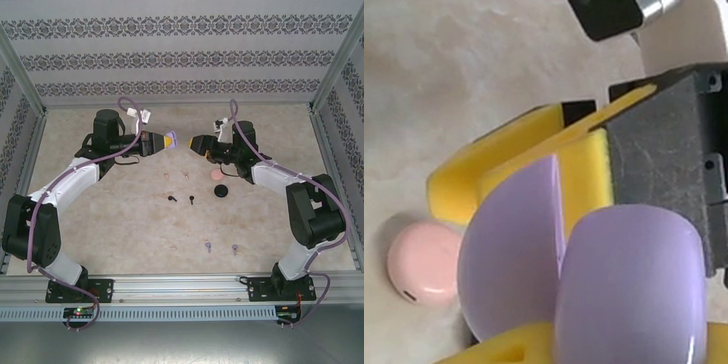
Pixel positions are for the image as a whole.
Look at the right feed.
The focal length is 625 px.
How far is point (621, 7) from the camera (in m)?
0.228
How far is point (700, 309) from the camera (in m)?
0.077
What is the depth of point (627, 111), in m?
0.164
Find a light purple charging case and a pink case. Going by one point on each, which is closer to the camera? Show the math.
Light purple charging case: pixel (628, 304), depth ≈ 7.4 cm
Pink case: pixel (426, 264), depth ≈ 34.9 cm
Depths: 7.4 < 34.9
Closer: light purple charging case
